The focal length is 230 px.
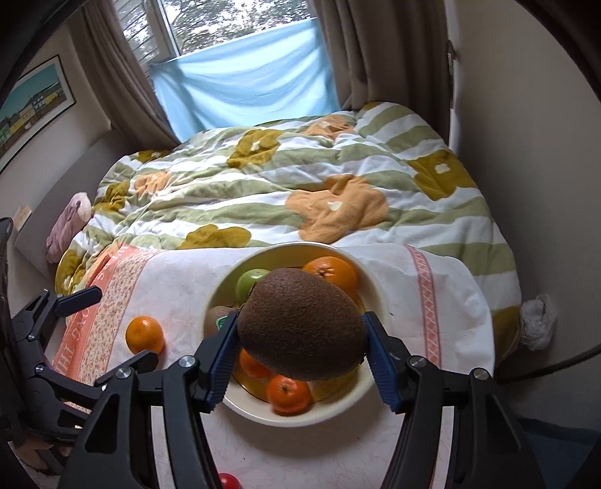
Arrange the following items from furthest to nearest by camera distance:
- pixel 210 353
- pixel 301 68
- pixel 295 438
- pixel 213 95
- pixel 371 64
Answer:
1. pixel 213 95
2. pixel 301 68
3. pixel 371 64
4. pixel 295 438
5. pixel 210 353

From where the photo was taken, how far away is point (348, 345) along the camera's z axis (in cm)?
8.7

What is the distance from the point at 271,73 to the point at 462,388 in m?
1.46

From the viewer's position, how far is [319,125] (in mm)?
880

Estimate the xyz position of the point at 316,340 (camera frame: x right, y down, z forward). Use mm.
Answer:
(6, 32, 85)

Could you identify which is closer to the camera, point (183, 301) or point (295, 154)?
point (183, 301)

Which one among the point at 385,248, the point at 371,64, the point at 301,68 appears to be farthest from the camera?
the point at 301,68

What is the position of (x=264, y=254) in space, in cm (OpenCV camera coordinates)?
(-4.3, -0.3, 27.0)

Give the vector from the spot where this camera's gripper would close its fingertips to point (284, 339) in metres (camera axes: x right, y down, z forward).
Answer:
(-0.007, -0.005, -0.043)

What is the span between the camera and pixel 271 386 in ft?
0.58

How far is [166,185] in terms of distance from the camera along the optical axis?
34.85 inches

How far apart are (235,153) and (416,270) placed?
868 mm

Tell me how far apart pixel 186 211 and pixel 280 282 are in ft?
2.61

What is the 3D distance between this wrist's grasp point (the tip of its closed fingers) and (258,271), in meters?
0.11

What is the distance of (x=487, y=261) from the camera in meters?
0.37

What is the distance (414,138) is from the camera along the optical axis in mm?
684

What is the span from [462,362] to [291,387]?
0.17m

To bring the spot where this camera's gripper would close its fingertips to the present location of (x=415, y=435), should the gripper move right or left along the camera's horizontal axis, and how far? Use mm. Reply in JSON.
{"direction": "right", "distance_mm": 28}

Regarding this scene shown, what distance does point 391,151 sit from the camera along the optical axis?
731mm

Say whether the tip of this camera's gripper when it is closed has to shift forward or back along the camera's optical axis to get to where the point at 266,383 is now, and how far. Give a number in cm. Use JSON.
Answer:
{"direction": "forward", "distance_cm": 7.5}

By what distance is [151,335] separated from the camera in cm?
23.1

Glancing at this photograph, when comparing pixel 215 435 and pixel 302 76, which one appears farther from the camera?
pixel 302 76

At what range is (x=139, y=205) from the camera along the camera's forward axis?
88.0 cm

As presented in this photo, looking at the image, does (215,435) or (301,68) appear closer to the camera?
(215,435)

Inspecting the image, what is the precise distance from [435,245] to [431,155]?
39.8 centimetres

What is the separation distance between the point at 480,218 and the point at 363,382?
47.7 cm

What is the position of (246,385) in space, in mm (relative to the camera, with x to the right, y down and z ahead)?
(-55, 130, 204)
